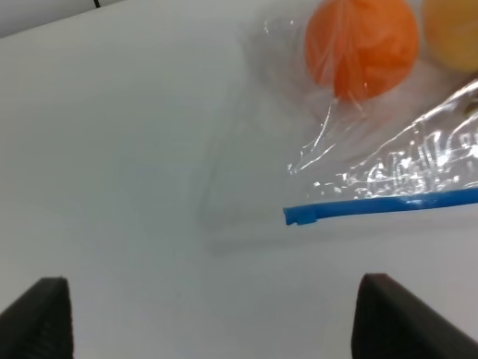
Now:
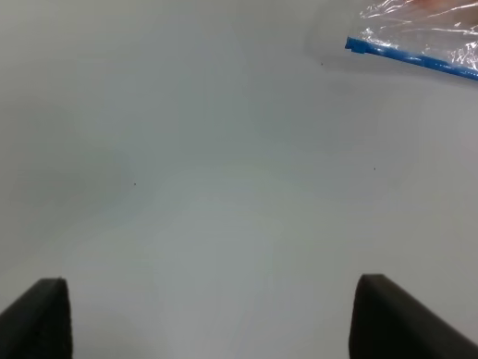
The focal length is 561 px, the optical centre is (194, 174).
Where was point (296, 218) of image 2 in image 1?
out of view
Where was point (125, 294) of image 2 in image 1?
out of view
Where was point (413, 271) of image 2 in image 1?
out of view
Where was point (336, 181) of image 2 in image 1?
out of view
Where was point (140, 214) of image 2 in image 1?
out of view
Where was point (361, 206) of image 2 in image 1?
out of view
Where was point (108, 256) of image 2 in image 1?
out of view
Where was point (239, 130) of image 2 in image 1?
out of view
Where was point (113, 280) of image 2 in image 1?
out of view
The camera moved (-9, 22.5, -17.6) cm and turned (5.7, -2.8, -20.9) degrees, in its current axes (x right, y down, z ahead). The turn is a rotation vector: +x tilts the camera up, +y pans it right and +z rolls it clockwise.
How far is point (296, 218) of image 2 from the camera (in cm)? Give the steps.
Match in image 1: out of view, so can't triangulate
Depth by eye ≈ 38.8 cm
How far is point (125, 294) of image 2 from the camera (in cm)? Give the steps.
Match in image 1: out of view, so can't triangulate
Depth by eye ≈ 35.7 cm
